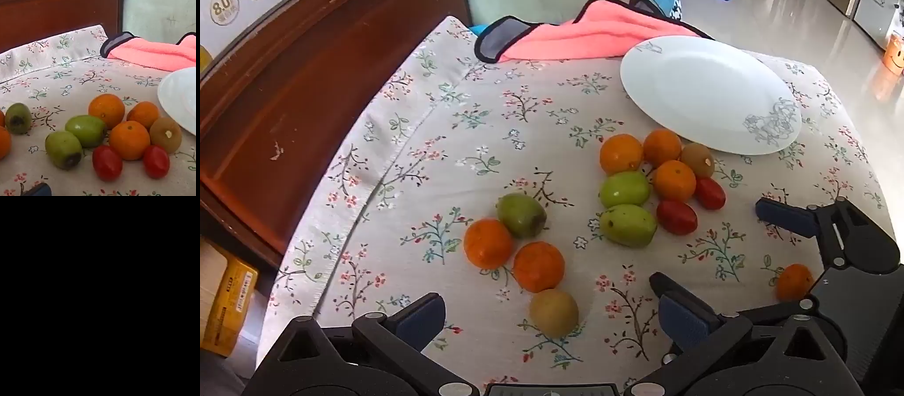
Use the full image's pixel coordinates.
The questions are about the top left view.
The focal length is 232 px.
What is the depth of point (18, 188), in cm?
15.7
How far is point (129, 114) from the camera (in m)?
0.205
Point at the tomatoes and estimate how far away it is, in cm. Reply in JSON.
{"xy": [106, 162], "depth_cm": 16.1}
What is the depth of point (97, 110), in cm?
20.5
